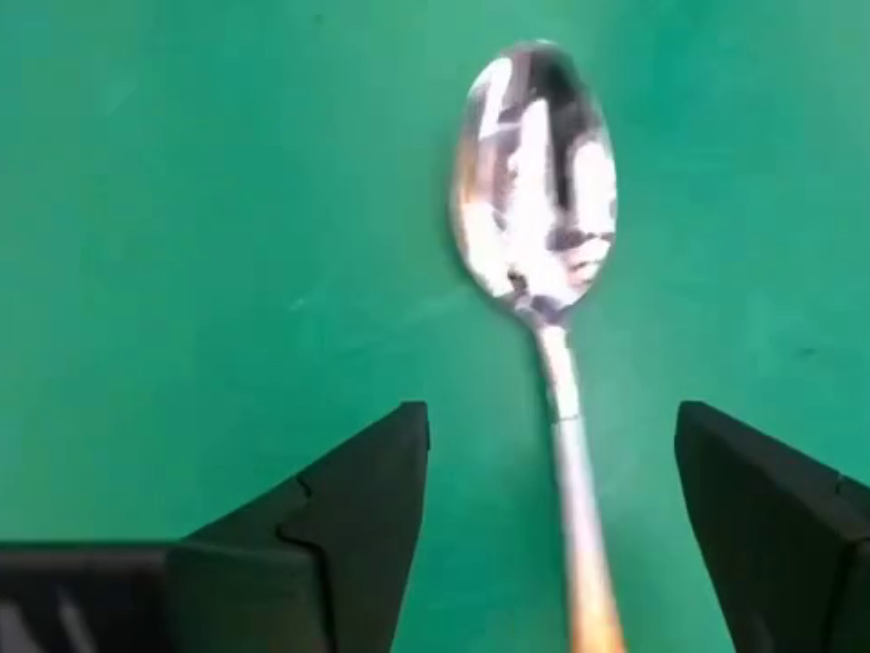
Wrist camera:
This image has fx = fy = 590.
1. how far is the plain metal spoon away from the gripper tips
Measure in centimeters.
Approximately 6.7 centimetres.
